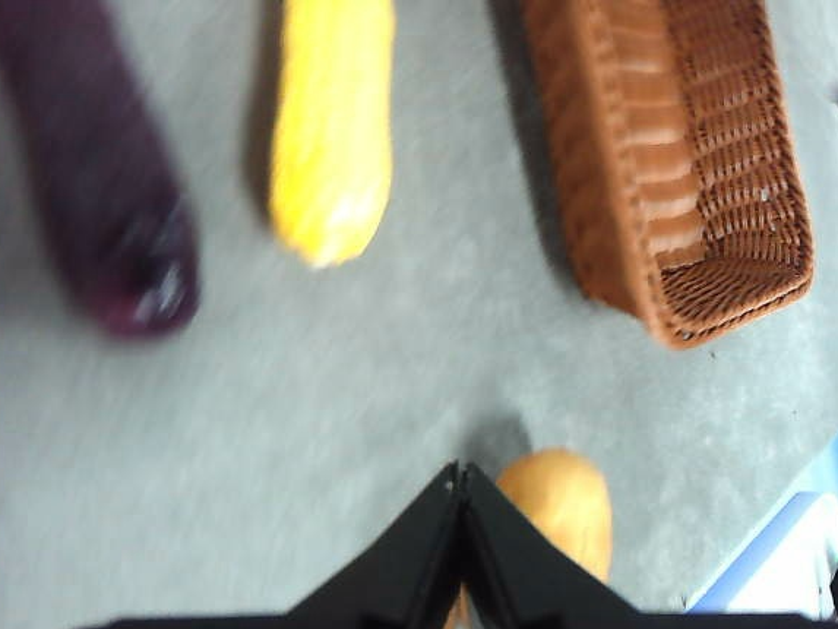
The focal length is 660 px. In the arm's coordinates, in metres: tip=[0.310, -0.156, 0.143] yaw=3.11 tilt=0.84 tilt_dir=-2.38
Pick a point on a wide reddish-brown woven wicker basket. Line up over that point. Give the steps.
Wide reddish-brown woven wicker basket: pixel (688, 234)
Going straight down, the gripper lands at: (226, 488)
Gap right in the picture ~ 0.295 m
Gap up in the picture ~ 0.164 m
Picture right, in the arm's axes = (cos(yaw), sin(yaw)) = (cos(3.11), sin(3.11)) = (-1.000, 0.032)
Picture up, in the arm's axes = (-sin(yaw), cos(yaw)) = (-0.032, -1.000)
Move = gap right * picture right + gap up * picture up = 0.295 * (-1.000, 0.032) + 0.164 * (-0.032, -1.000) = (-0.300, -0.155) m
Target = tip + move = (0.310, -0.156) + (-0.300, -0.155) = (0.010, -0.311) m
Distance to move = sqrt((-0.300)**2 + (-0.155)**2) = 0.338 m
Lined up before moving (within 0.02 m)? 0.338 >= 0.02, so no
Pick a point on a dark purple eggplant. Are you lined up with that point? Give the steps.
Dark purple eggplant: pixel (119, 230)
Going straight down, the gripper lands at: (226, 488)
Gap right in the picture ~ -0.048 m
Gap up in the picture ~ 0.074 m
Picture right, in the arm's axes = (cos(yaw), sin(yaw)) = (cos(3.11), sin(3.11)) = (-1.000, 0.032)
Picture up, in the arm's axes = (-sin(yaw), cos(yaw)) = (-0.032, -1.000)
Move = gap right * picture right + gap up * picture up = -0.048 * (-1.000, 0.032) + 0.074 * (-0.032, -1.000) = (0.046, -0.076) m
Target = tip + move = (0.310, -0.156) + (0.046, -0.076) = (0.356, -0.232) m
Distance to move = sqrt(0.046**2 + (-0.076)**2) = 0.089 m
Lined up (within 0.02 m)? 0.089 >= 0.02, so no
